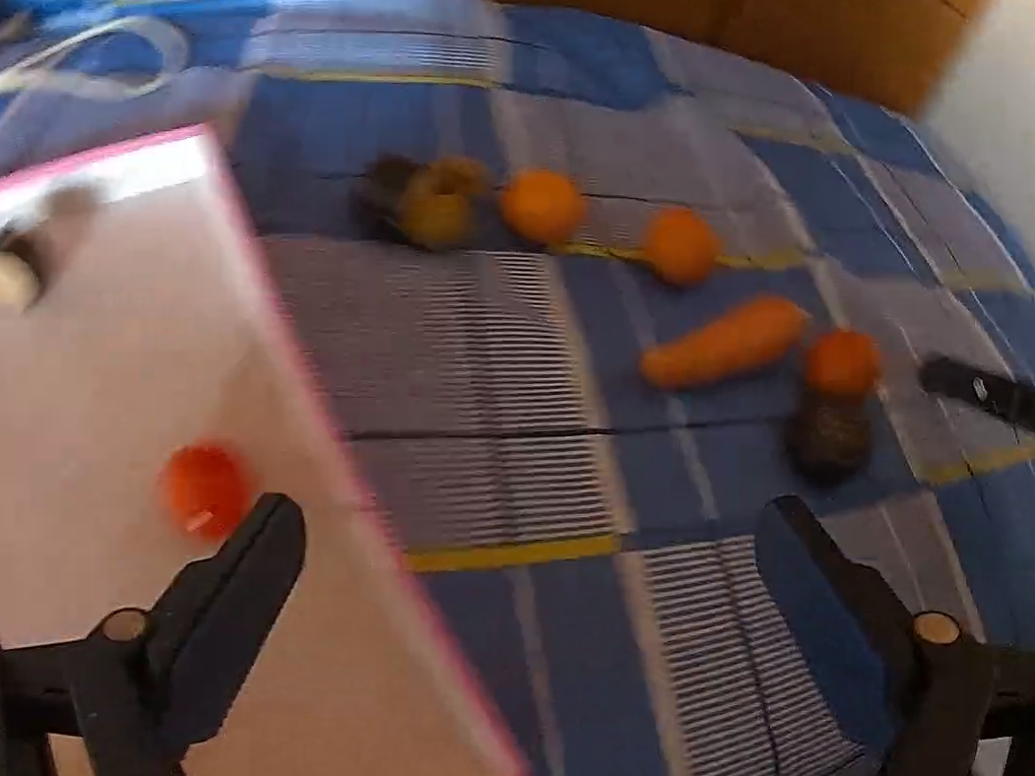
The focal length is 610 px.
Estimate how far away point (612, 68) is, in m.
0.438
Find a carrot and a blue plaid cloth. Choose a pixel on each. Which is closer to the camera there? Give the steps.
Carrot: at (755, 332), depth ≈ 26.4 cm
Blue plaid cloth: at (574, 510), depth ≈ 20.9 cm
Compare the depths: 20.9 < 26.4
Answer: blue plaid cloth
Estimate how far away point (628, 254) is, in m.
0.316
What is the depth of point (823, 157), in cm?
46.5
